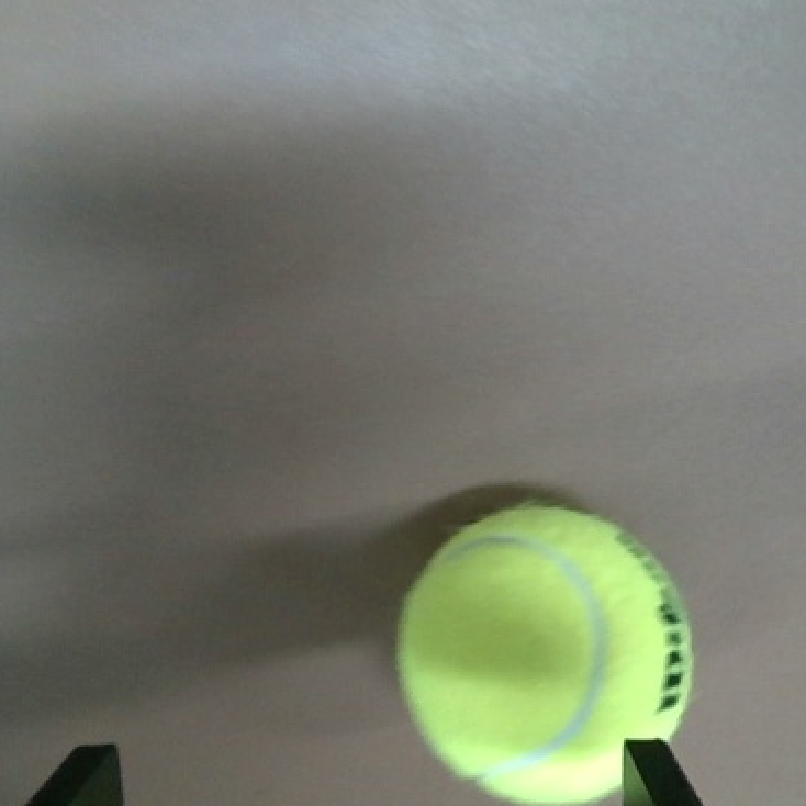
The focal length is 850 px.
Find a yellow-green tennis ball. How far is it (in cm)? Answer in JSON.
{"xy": [543, 627], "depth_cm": 17.7}
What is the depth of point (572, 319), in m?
0.201
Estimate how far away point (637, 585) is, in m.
0.189
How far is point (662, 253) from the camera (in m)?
0.196
